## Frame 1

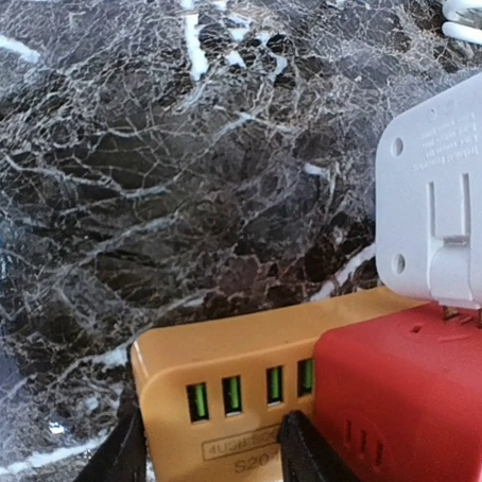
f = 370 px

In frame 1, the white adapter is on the right.
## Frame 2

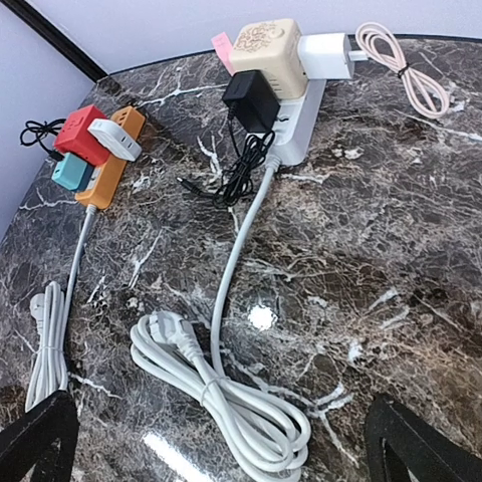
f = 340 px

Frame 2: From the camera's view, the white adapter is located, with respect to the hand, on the left.
